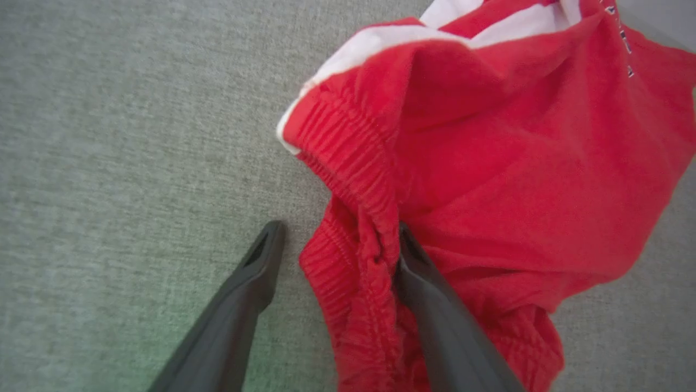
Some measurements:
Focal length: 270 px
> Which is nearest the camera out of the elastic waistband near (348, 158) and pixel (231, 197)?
elastic waistband near (348, 158)
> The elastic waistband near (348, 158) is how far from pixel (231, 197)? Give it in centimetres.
4.8
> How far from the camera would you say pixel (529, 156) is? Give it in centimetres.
10.6
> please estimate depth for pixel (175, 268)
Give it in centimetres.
8.7
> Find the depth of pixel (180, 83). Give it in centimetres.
10.0
